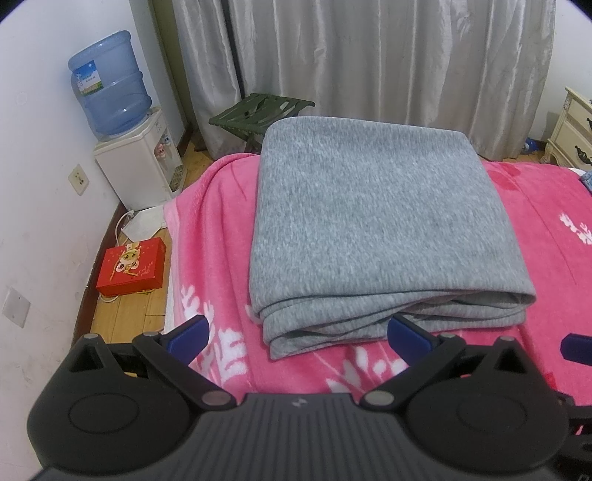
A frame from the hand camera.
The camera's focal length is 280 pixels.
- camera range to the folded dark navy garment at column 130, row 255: folded dark navy garment not visible
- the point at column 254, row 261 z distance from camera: 19.4 centimeters
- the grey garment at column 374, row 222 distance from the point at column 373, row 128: 10.9 centimeters
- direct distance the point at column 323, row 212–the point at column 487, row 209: 14.1 centimeters
